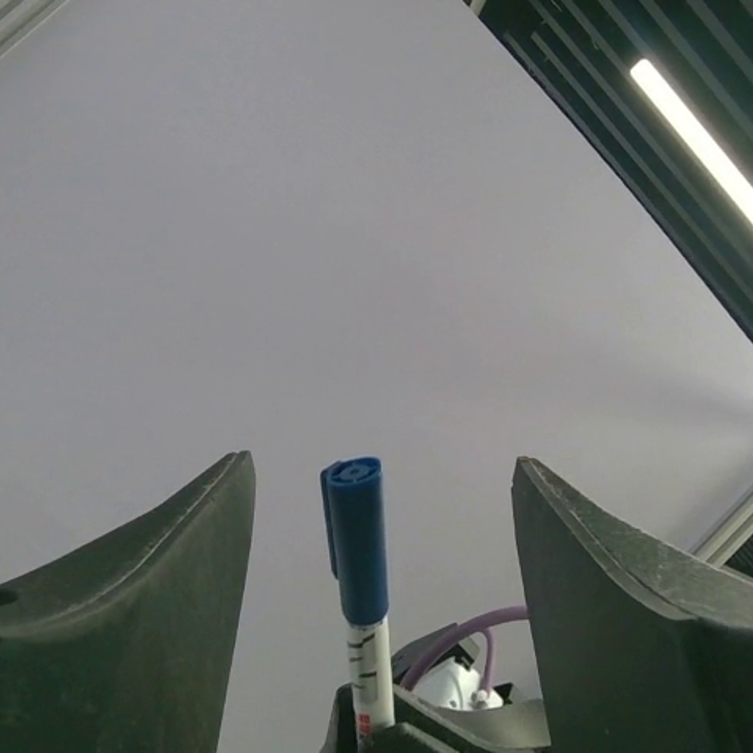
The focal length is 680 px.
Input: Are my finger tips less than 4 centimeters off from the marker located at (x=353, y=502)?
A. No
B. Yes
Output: B
